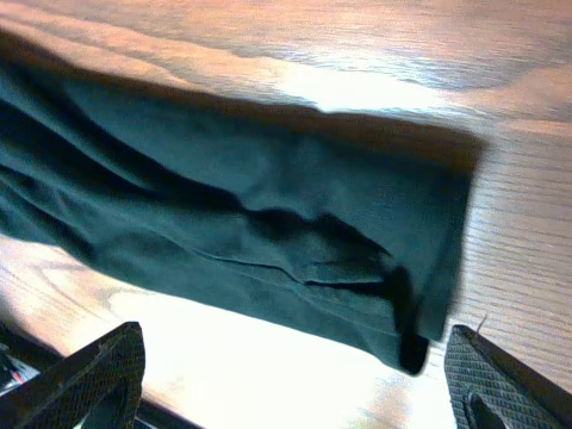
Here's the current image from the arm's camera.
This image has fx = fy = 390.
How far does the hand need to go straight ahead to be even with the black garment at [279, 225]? 11.2 cm
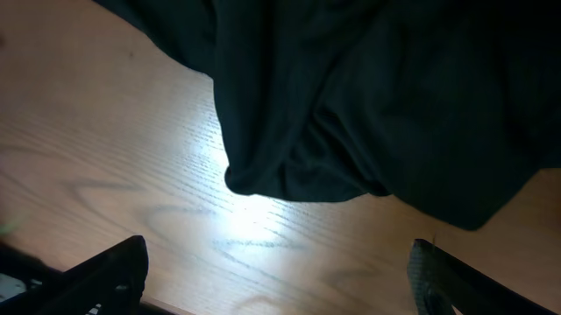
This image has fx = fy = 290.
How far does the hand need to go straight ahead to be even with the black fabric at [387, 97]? 15.1 cm
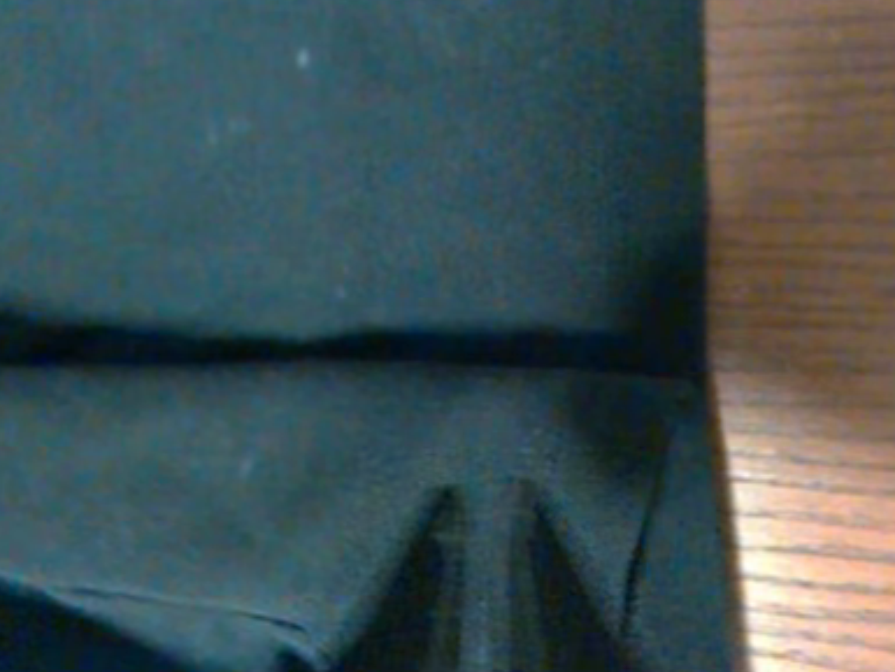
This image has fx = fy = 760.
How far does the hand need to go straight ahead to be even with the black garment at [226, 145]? 9.1 cm
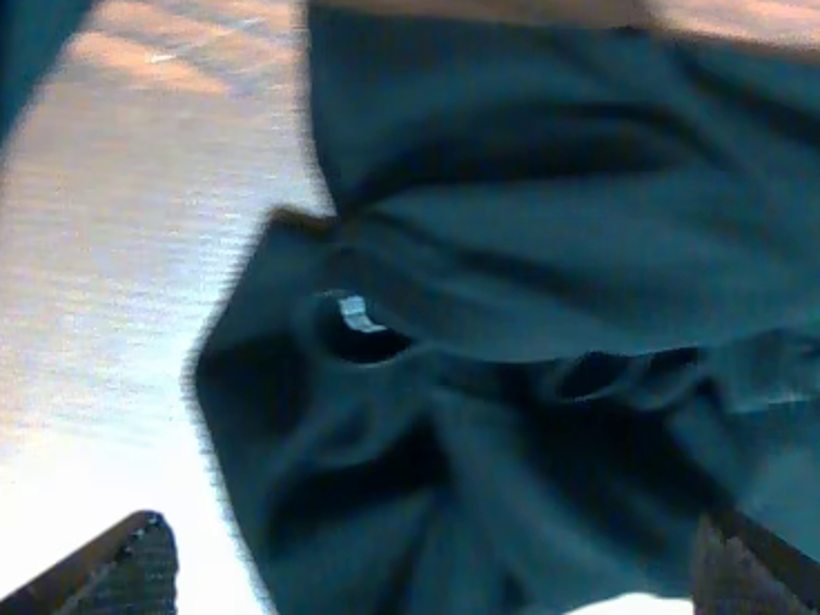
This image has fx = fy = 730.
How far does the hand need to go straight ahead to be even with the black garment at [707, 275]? 11.3 cm
